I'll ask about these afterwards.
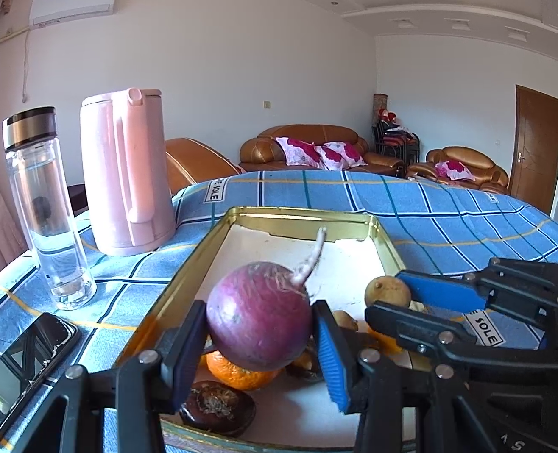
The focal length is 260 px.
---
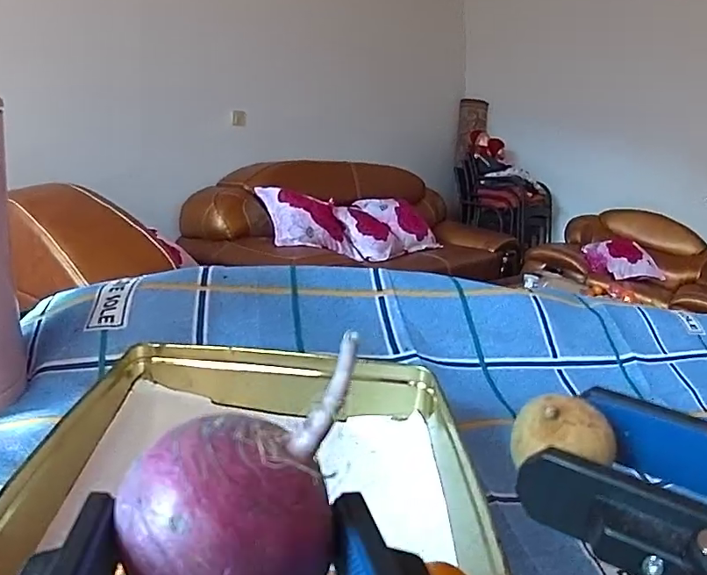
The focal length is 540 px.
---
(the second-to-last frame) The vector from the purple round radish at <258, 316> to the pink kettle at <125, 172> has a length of 26 cm.
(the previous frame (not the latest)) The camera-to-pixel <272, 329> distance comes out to 9 cm.
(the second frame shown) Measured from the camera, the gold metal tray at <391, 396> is 34 cm away.
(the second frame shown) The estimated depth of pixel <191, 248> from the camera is 254 cm.
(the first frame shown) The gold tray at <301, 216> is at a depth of 34 cm.
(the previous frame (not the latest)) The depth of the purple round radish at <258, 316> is 9 cm.
